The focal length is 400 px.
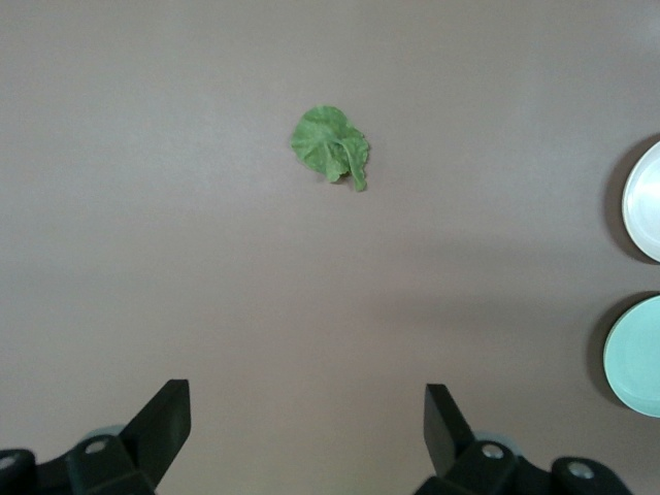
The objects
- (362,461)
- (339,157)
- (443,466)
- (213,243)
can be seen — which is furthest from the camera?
(362,461)

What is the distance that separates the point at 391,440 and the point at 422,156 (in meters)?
0.459

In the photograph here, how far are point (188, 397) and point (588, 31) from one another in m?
0.690

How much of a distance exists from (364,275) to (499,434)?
347 millimetres

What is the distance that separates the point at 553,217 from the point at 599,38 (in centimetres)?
25.7

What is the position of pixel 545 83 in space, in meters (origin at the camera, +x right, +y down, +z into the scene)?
(0.306, -0.244, 0.572)

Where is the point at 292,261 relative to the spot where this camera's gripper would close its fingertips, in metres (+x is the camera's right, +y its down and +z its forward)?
(-0.053, -0.048, 0.454)

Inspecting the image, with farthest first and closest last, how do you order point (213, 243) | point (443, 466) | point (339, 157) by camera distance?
point (213, 243) > point (339, 157) > point (443, 466)

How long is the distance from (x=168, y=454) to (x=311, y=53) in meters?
0.567

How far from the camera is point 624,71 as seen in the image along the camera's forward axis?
22.33 inches

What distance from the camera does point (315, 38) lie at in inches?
22.47

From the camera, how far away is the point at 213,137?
1.948 ft

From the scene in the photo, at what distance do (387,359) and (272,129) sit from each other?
39.6cm

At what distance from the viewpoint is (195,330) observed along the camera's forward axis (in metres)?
0.637

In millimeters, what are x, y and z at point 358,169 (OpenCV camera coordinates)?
(36, -119, 579)

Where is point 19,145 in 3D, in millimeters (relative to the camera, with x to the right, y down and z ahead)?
(-477, -161, 601)

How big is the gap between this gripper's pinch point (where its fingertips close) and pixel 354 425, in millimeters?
540

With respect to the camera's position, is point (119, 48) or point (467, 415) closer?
point (119, 48)

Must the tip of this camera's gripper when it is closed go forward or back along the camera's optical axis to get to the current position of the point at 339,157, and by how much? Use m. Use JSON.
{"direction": "forward", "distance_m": 0.412}

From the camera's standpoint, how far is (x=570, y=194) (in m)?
0.594

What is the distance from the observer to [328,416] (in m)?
0.653

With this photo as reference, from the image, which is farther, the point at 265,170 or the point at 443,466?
the point at 265,170

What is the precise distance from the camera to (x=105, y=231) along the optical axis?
2.026ft

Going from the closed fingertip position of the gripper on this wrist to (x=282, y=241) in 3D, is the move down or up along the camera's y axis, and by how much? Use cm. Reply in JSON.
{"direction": "up", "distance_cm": 7.8}

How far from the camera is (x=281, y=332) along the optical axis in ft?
2.082

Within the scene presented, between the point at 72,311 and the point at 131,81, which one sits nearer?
the point at 131,81

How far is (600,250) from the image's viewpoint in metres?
0.604
